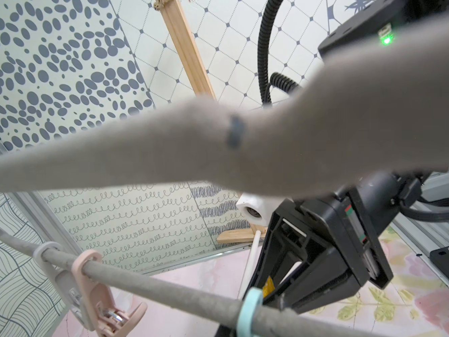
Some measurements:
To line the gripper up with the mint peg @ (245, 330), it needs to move 4 millimeters left.
